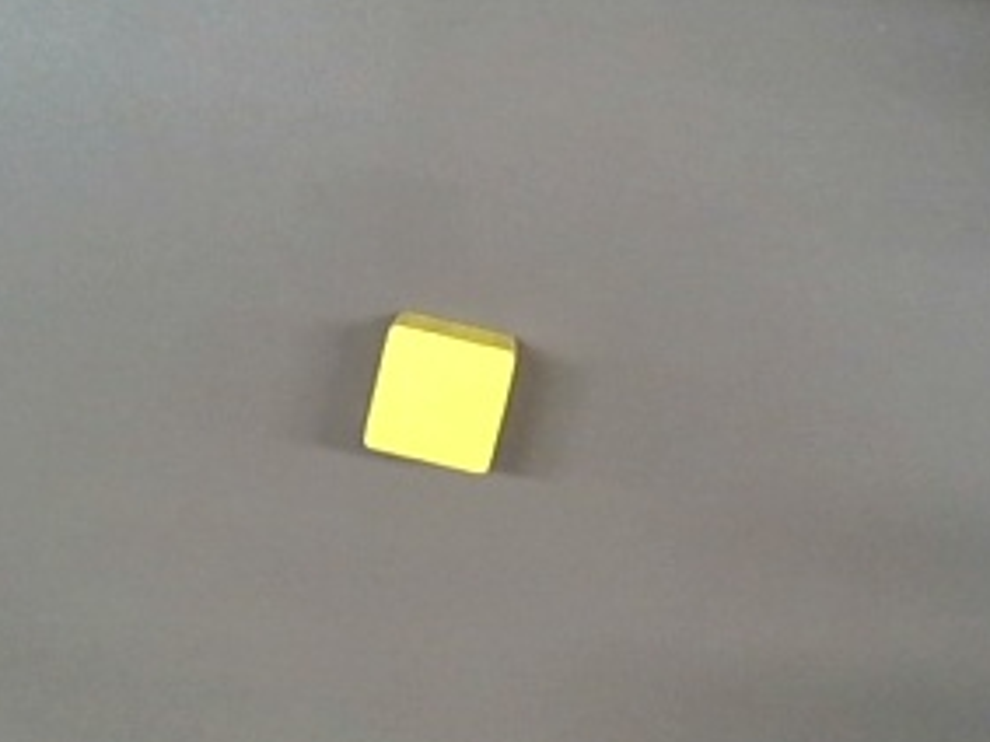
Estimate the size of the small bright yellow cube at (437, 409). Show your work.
Real size ≈ 5.4 cm
Edge pixels: (426, 459), (457, 323)
Size in pixels = √((457 − 426)² + (459 − 323)²) = 139 px
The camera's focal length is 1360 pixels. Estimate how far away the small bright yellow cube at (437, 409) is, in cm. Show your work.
Distance from the camera = focal length × real size / size in pixels = 1360 × 5.4 / 139 = 52.8 cm
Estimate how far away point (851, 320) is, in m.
0.556
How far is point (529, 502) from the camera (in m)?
0.575
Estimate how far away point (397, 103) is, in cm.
54.6
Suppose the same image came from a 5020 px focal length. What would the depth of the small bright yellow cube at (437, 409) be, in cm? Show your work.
Distance from the camera = focal length × real size / size in pixels = 5020 × 5.4 / 139 = 195.0 cm
